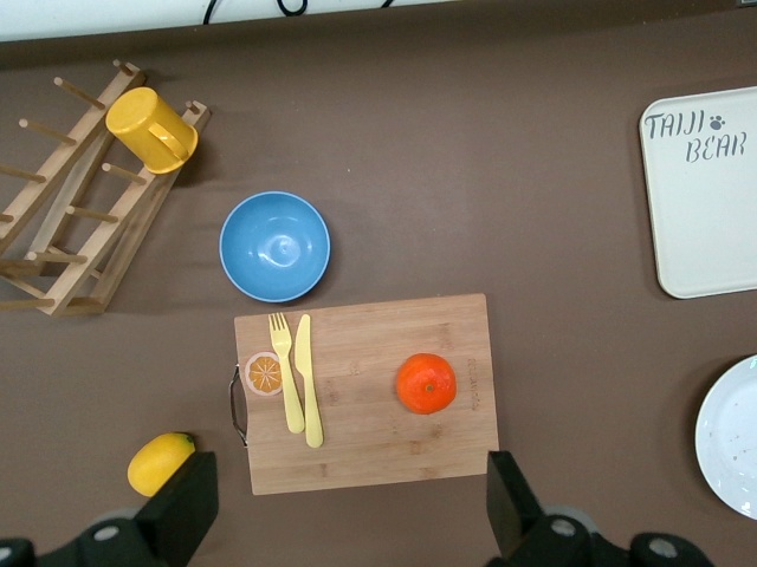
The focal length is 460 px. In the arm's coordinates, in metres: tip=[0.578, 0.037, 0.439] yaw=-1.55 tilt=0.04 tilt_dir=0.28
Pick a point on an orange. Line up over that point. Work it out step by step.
Orange: pixel (427, 384)
Going straight down, the gripper lands at: (378, 321)
Offset right in the image ≈ 0.058 m
Offset up in the image ≈ -0.069 m
Image right, in the arm's axes = (cos(yaw), sin(yaw)) = (cos(-1.55), sin(-1.55)) = (0.021, -1.000)
Image up, in the arm's axes = (-sin(yaw), cos(yaw)) = (1.000, 0.021)
Move = offset right × image right + offset up × image up = 0.058 × (0.021, -1.000) + (-0.069) × (1.000, 0.021) = (-0.068, -0.059) m
Goal = tip + move = (0.578, 0.037) + (-0.068, -0.059) = (0.510, -0.022) m
Length of the move = √((-0.068)² + (-0.059)²) = 0.090 m
Lined up before the move (within 0.02 m)? 0.090 ≥ 0.02, so no
